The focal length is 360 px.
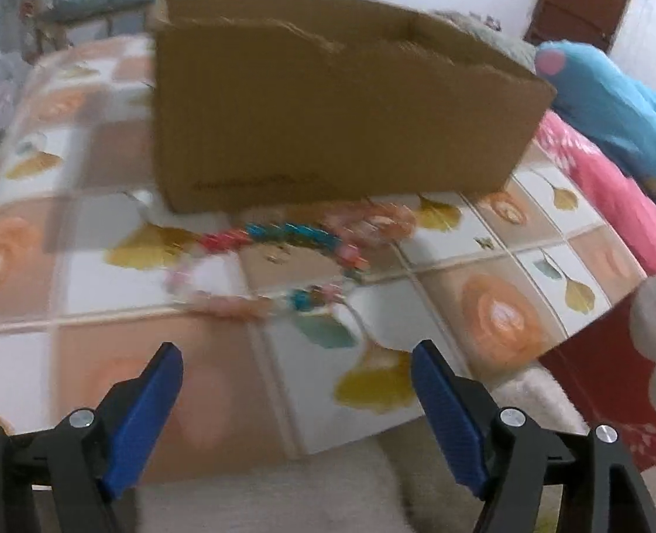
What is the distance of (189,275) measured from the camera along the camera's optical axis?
0.173m

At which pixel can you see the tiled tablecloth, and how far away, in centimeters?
(73, 257), 15.9 centimeters

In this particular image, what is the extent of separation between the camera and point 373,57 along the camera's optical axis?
159mm

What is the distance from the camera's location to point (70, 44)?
3.786 ft

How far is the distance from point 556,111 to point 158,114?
2.272 feet

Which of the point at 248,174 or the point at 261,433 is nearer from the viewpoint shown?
the point at 261,433

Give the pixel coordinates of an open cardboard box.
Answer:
[343,105]

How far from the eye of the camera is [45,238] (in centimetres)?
16.0

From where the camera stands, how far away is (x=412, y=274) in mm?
210

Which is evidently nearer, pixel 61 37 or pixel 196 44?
pixel 196 44

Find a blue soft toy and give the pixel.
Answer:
(629,116)

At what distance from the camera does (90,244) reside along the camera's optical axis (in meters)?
0.167

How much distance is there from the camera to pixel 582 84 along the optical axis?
46.9 cm

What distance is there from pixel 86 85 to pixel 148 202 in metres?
0.232

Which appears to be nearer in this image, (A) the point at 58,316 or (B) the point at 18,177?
(A) the point at 58,316

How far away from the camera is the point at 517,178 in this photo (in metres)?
0.336

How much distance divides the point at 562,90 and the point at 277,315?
67.5 centimetres

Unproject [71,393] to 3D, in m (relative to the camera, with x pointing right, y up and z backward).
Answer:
(-0.106, -0.055, -0.116)

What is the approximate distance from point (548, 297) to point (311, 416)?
0.195 m

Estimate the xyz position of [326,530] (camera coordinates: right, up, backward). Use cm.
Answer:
(0.2, -10.1, -11.1)
